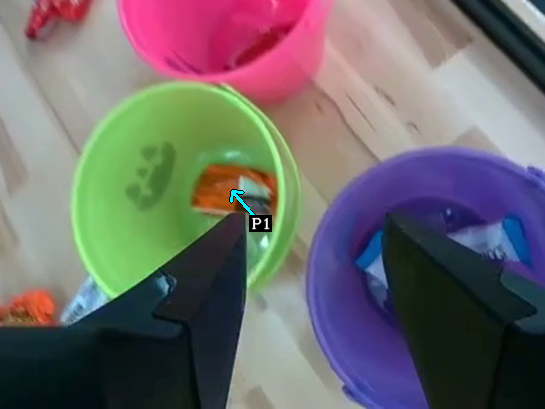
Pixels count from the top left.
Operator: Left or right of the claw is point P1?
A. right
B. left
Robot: B
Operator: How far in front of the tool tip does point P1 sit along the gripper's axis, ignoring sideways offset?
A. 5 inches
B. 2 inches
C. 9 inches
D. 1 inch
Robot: C
